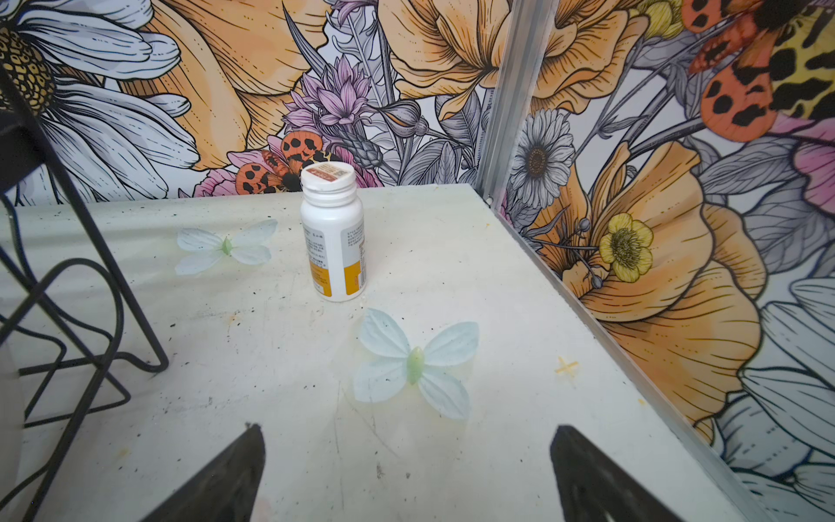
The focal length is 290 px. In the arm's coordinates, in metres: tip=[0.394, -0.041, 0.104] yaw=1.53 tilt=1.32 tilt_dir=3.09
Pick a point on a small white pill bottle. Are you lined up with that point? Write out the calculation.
Small white pill bottle: at (332, 205)
Going straight down, the gripper lands at: (396, 520)
Gap right in the image ≈ -0.054 m
Gap up in the image ≈ 0.157 m
Image right, in the arm's axes = (cos(yaw), sin(yaw)) = (cos(1.53), sin(1.53)) = (0.041, 0.999)
Image up, in the arm's axes = (-sin(yaw), cos(yaw)) = (-0.999, 0.041)
Move = gap right * image right + gap up * image up = -0.054 * (0.041, 0.999) + 0.157 * (-0.999, 0.041) = (-0.159, -0.048) m
Goal = tip + move = (0.394, -0.041) + (-0.159, -0.048) = (0.235, -0.089) m
Distance to move = sqrt((-0.159)^2 + (-0.048)^2) = 0.166 m
Lined up (within 0.02 m)? 0.166 >= 0.02, so no
